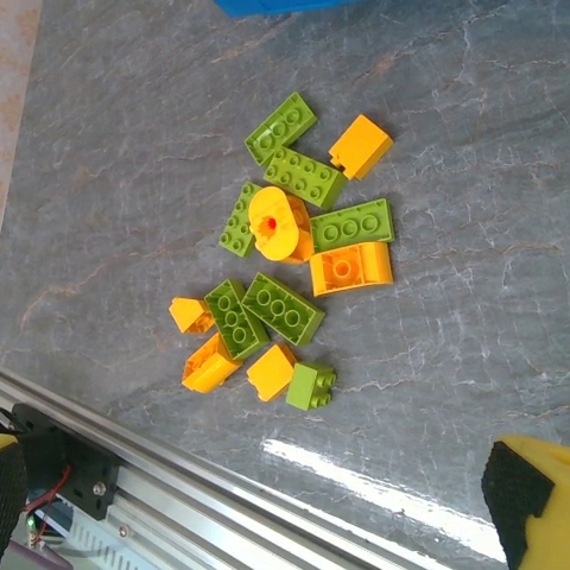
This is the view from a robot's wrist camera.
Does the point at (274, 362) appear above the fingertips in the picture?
Yes.
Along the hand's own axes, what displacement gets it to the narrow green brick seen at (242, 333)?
8 mm to the left, 143 mm down, 273 mm forward.
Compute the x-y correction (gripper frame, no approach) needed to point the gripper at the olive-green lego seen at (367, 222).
88 mm to the right, 43 mm down.
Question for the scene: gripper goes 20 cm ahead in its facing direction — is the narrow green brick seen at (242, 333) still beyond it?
Yes.
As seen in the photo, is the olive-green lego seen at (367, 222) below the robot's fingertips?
No.
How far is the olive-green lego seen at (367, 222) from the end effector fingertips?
Approximately 287 mm.
